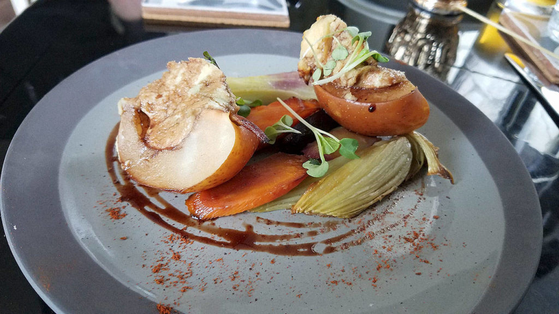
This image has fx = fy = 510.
The range from the camera to the orange carrot seen at (250, 187) is 24.9 cm.
